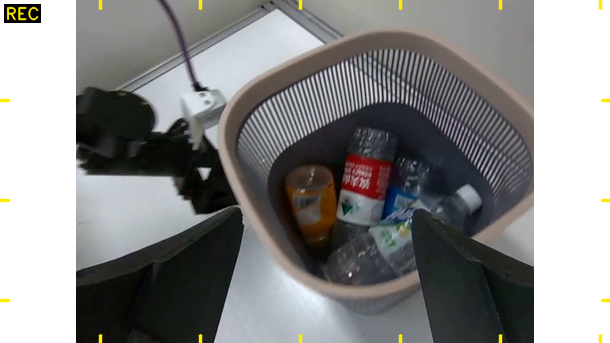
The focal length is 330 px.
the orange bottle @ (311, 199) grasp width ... 0.060 metres
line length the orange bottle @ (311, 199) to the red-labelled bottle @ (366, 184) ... 0.073 metres
